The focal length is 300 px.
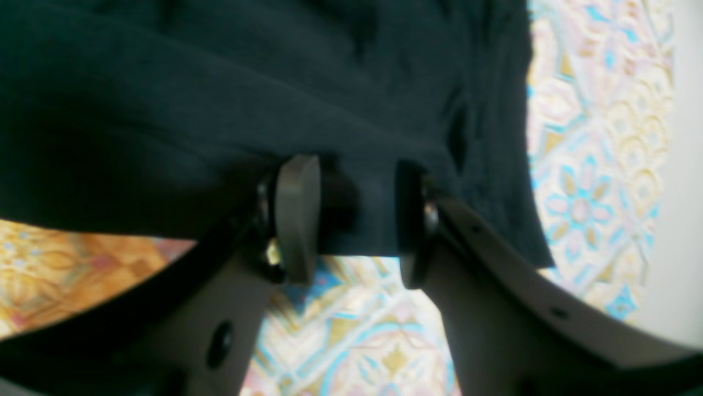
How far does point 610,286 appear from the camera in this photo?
221 mm

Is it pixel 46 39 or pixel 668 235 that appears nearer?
pixel 46 39

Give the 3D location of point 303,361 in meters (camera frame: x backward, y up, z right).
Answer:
(-0.159, -0.086, -0.025)

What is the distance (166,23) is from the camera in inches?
4.99

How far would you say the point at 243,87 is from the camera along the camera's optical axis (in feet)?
0.418

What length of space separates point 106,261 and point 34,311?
3.5cm

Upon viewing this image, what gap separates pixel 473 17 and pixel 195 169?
167 mm

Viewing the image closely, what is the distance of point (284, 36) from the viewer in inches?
5.48

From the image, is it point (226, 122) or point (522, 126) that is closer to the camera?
point (226, 122)

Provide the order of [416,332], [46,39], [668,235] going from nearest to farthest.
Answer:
[46,39] → [416,332] → [668,235]

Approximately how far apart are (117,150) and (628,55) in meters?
0.311

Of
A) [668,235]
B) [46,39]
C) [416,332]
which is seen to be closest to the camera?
[46,39]

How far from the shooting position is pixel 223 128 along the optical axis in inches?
5.00

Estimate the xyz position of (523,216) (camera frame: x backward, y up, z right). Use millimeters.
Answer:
(-174, -11, 100)

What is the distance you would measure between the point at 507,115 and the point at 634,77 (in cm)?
12.6

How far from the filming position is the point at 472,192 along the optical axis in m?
0.161

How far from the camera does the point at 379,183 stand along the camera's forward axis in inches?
5.71

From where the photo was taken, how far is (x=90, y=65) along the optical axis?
0.112 metres

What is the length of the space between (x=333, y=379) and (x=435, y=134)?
0.142m

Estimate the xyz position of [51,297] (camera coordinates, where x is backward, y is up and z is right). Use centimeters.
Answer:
(-12.5, -4.2, -12.6)

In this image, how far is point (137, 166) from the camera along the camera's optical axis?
11.9 cm

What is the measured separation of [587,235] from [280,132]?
8.64 inches

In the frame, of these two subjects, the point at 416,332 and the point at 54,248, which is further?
the point at 416,332
